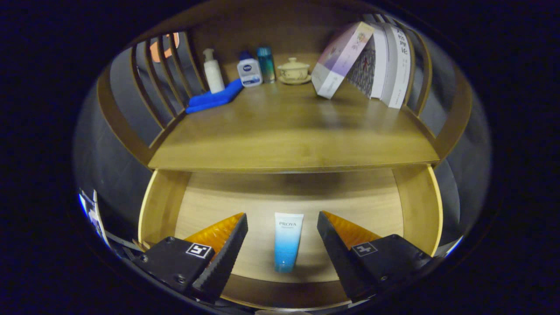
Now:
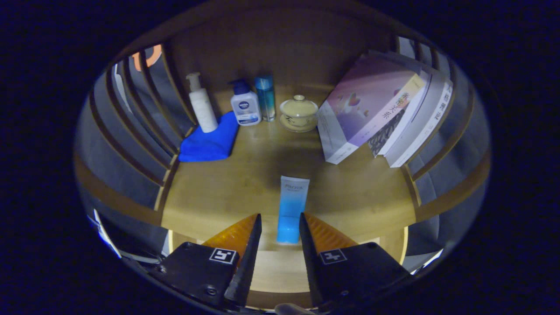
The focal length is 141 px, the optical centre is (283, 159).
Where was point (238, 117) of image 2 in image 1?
[242, 78]
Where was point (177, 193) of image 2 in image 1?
[176, 134]
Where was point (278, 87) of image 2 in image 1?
[276, 56]
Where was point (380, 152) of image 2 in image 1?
[373, 93]
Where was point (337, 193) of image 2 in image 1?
[331, 115]
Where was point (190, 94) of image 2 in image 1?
[205, 64]
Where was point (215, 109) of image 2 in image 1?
[224, 76]
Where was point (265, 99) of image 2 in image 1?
[266, 65]
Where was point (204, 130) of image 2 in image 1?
[212, 91]
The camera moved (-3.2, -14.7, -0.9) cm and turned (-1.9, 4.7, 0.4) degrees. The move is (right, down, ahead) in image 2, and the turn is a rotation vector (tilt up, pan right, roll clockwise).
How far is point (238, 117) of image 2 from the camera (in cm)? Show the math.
Match in image 1: (242, 78)
Lens distortion: too large to triangulate
Depth ~ 30.3 cm
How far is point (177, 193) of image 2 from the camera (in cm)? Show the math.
Match in image 1: (176, 134)
Lens distortion: too large to triangulate
Depth ~ 21.8 cm
